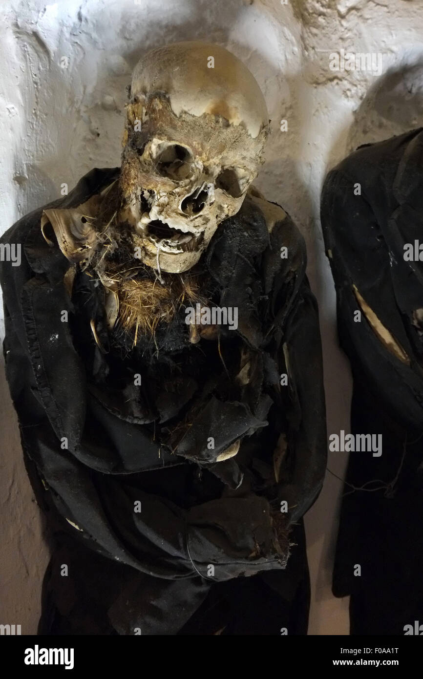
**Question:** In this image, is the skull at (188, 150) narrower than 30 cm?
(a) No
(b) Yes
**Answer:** (b)

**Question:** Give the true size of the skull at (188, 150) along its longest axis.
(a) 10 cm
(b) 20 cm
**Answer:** (b)

